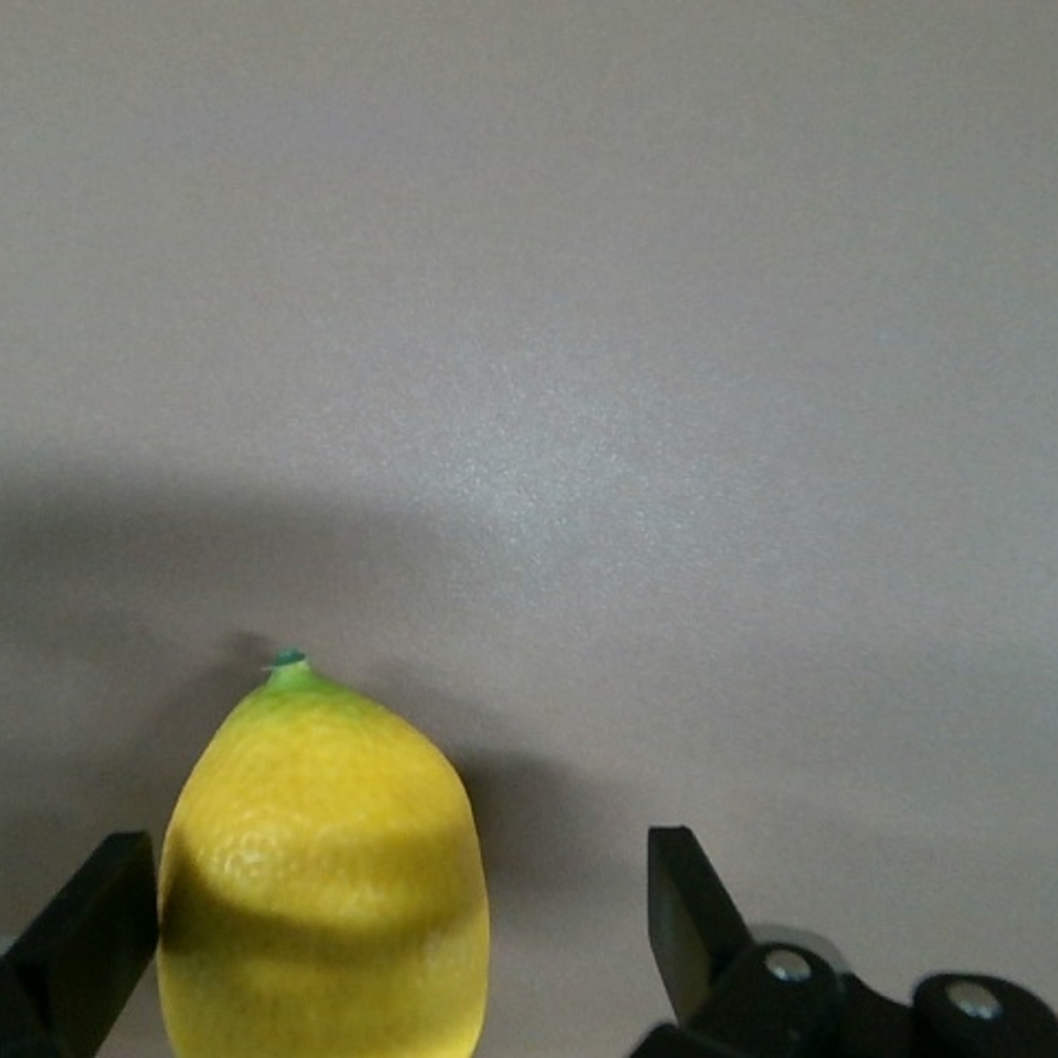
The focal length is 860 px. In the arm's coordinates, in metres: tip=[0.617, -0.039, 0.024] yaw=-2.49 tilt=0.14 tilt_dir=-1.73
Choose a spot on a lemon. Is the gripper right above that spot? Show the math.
Lemon: pixel (325, 898)
Going straight down, the gripper lands at: (403, 843)
Gap right in the image ≈ -0.014 m
Gap up in the image ≈ 0.003 m
Image right, in the arm's axes = (cos(yaw), sin(yaw)) = (cos(-2.49), sin(-2.49)) = (-0.795, -0.606)
Image up, in the arm's axes = (-sin(yaw), cos(yaw)) = (0.606, -0.795)
Move = gap right × image right + gap up × image up = -0.014 × (-0.795, -0.606) + 0.003 × (0.606, -0.795) = (0.013, 0.006) m
New position = tip + move = (0.617, -0.039) + (0.013, 0.006) = (0.630, -0.033) m
Length of the move = √(0.013² + 0.006²) = 0.014 m
Lined up (within 0.02 m)? 0.014 < 0.02, so yes
